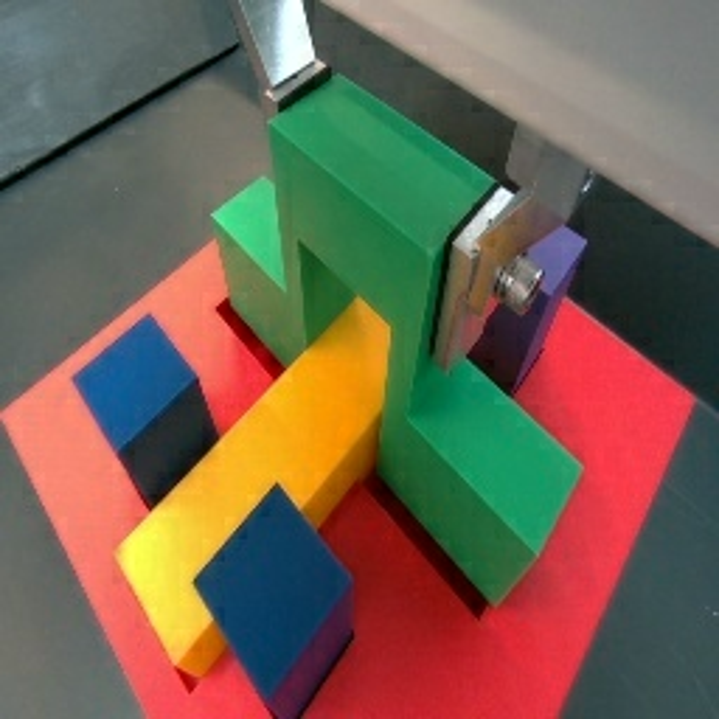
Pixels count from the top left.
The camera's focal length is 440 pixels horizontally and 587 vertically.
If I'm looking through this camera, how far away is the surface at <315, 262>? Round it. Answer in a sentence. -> The surface at <315, 262> sits 16 centimetres from the camera.
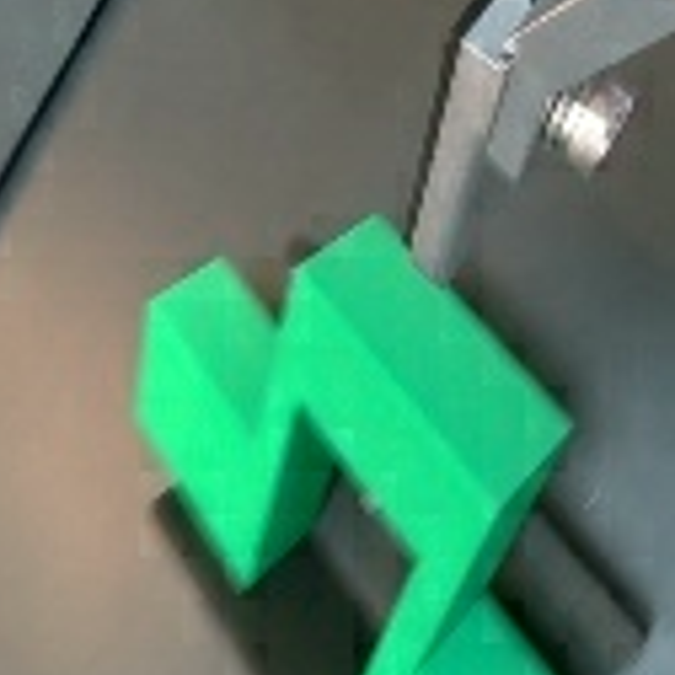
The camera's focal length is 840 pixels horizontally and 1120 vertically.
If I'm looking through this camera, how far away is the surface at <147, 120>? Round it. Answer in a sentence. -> The surface at <147, 120> sits 33 centimetres from the camera.
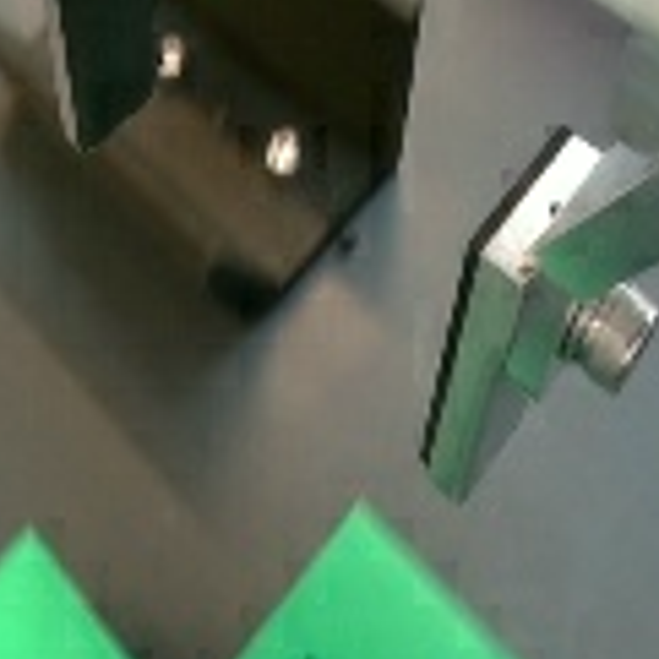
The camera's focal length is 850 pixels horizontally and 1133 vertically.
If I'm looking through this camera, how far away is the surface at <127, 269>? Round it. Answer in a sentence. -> The surface at <127, 269> sits 26 centimetres from the camera.
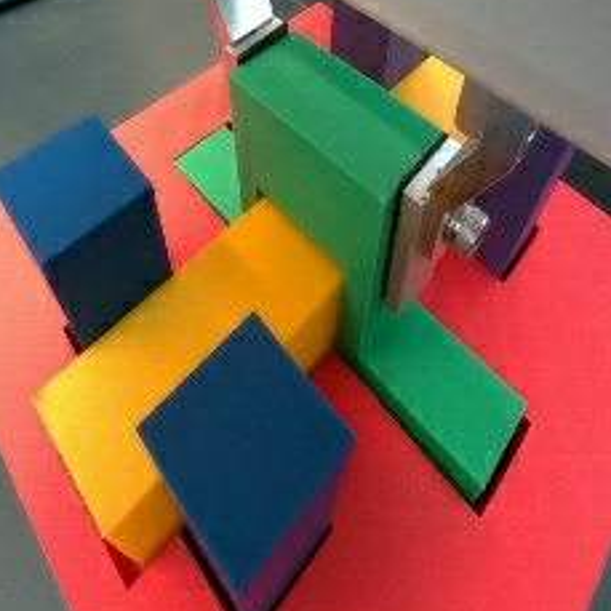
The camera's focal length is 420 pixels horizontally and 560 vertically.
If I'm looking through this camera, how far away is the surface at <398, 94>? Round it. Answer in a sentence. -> The surface at <398, 94> sits 17 centimetres from the camera.
